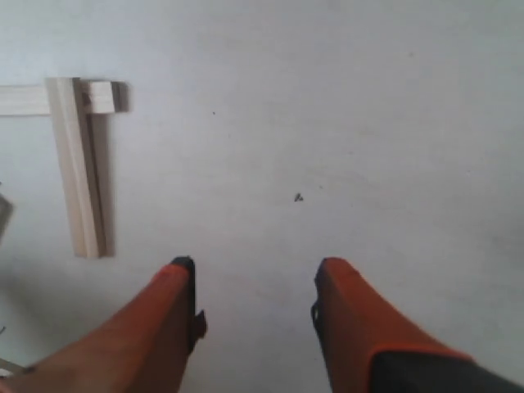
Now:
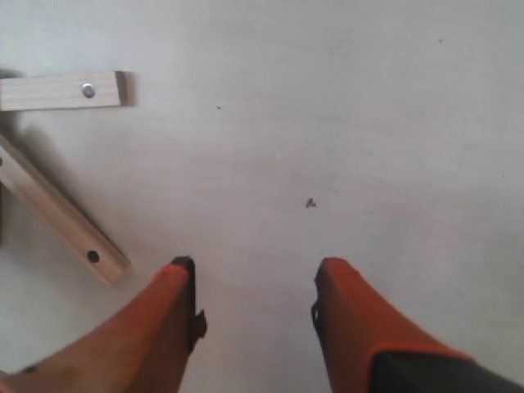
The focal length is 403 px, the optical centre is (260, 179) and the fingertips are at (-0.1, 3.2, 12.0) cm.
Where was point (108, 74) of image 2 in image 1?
[104, 84]
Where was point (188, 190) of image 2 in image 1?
[182, 189]
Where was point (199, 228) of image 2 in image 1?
[192, 224]
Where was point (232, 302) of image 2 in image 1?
[228, 293]
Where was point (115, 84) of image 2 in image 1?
[111, 93]
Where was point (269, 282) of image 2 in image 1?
[263, 273]
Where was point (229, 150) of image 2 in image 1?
[222, 151]
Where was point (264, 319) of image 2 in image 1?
[259, 308]
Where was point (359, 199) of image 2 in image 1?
[343, 193]
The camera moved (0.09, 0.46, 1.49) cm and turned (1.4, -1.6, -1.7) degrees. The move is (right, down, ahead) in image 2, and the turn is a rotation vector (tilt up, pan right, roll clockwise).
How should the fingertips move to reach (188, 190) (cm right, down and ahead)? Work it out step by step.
In image 1: (182, 189)
Lens distortion: small
Corrected for the turn = (182, 189) rotated by (-1.4, 1.6, 1.7) degrees = (193, 197)
Shift in y = 197 - 190 = 7 px, too small to triangulate
Depth by eye ≈ 21.5 cm
Right of the camera = (x - centre x) × depth / focal length = (188 - 260) × 21.5 / 403 = -3.8 cm
Down from the camera = (y - centre y) × depth / focal length = (190 - 179) × 21.5 / 403 = 0.6 cm
From the fingertips = (right, down, depth) - fingertips = (-3.8, 0.6, 21.5) - (-0.1, 3.2, 12.0) = (-3.7, -2.6, 9.5) cm
Between the fingers? no
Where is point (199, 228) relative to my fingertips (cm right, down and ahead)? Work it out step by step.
In image 1: (192, 224)
Lens distortion: small
Corrected for the turn = (192, 224) rotated by (-1.4, 1.6, 1.7) degrees = (202, 232)
Shift in y = 232 - 228 = 4 px, too small to triangulate
Depth by eye ≈ 21.7 cm
Right of the camera = (x - centre x) × depth / focal length = (199 - 260) × 21.7 / 403 = -3.3 cm
Down from the camera = (y - centre y) × depth / focal length = (228 - 179) × 21.7 / 403 = 2.6 cm
From the fingertips = (right, down, depth) - fingertips = (-3.3, 2.6, 21.7) - (-0.1, 3.2, 12.0) = (-3.2, -0.6, 9.7) cm
Between the fingers? no
